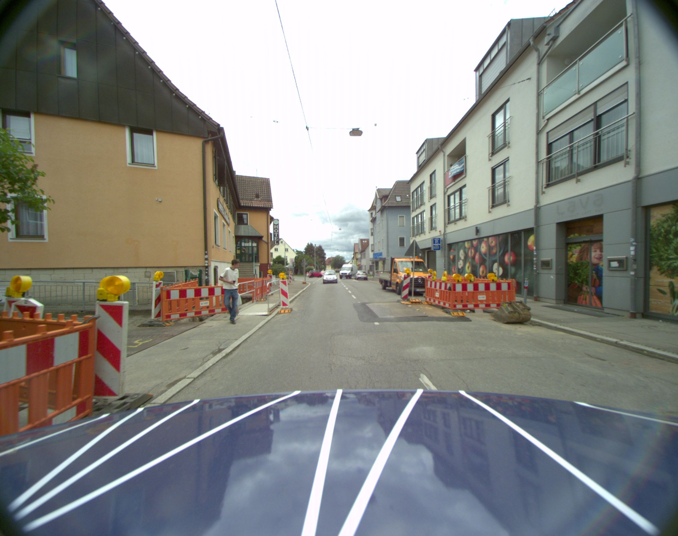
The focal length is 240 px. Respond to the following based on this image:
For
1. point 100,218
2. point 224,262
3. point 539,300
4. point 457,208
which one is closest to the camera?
point 100,218

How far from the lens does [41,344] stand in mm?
2478

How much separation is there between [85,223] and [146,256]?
2020 mm

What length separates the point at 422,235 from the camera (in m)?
23.3

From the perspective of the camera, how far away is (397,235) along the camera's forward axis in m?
34.9

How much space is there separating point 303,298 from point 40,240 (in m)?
10.5

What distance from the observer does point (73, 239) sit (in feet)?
26.5

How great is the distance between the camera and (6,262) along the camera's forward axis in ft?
24.9

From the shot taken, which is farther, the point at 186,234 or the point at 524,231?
the point at 524,231

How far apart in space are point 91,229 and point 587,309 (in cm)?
1746

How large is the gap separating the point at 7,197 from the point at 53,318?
20.7ft

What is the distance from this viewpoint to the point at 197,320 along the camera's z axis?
7.30 m

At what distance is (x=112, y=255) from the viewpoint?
27.8ft

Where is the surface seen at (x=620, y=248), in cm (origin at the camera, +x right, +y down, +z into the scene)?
(816, -65, 694)

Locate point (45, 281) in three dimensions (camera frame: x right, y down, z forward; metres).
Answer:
(-9.84, 0.36, 7.94)

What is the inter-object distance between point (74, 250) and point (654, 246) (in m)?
17.5

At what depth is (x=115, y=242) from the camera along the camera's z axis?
8.45 meters

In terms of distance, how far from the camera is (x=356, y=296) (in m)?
14.4

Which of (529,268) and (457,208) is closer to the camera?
(529,268)

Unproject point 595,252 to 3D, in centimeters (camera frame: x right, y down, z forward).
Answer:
(859, -61, 802)

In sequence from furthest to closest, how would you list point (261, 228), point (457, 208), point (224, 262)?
1. point (261, 228)
2. point (457, 208)
3. point (224, 262)

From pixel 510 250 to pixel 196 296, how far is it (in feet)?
44.2
